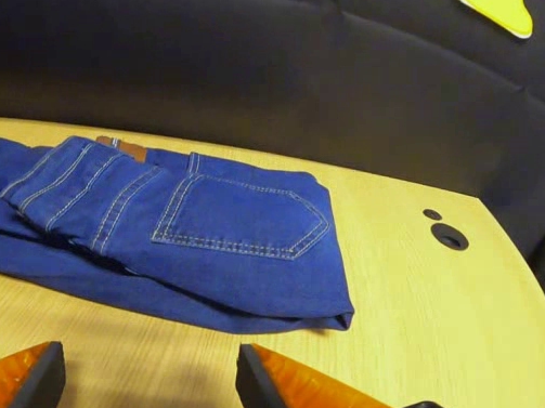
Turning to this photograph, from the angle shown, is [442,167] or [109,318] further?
[442,167]

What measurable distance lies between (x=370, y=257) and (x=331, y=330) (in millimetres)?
108

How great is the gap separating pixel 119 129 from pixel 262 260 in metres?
0.328

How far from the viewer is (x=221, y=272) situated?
9.02 inches

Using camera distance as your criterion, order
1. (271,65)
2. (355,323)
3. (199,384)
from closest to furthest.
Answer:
(199,384) → (355,323) → (271,65)

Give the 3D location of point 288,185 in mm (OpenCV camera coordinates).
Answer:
(16, -20, 332)

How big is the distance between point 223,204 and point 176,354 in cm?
13.6

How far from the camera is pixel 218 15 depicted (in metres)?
0.322

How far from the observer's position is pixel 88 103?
40.1cm

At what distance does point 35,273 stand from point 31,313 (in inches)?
1.50

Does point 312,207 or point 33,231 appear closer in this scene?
point 33,231

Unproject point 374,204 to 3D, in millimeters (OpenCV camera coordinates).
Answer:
(126, 0, 412)

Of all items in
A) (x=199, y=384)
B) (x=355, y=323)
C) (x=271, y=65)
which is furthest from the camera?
(x=271, y=65)

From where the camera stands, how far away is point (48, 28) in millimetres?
308

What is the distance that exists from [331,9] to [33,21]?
0.354m

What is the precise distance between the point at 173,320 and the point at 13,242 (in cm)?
14.4

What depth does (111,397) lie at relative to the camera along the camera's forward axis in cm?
14.4

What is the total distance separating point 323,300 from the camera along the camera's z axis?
0.756ft

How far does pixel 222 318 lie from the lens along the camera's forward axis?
0.216m

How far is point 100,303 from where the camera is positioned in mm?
197

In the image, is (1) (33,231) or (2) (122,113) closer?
(1) (33,231)

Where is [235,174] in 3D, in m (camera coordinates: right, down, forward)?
(-0.035, -0.032, 0.336)

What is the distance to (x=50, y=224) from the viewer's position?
21.0 cm
